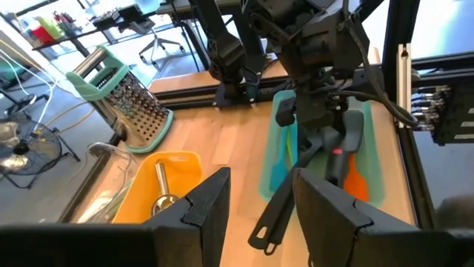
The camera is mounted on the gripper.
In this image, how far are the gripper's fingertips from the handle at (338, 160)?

about 34.0 cm

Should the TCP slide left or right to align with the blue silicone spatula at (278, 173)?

right

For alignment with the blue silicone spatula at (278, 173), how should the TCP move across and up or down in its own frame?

6.6 cm right, 17.5 cm down

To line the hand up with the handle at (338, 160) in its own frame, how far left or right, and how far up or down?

15.8 cm right, 12.4 cm down

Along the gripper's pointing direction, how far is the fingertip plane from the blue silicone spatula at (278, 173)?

about 31.9 cm

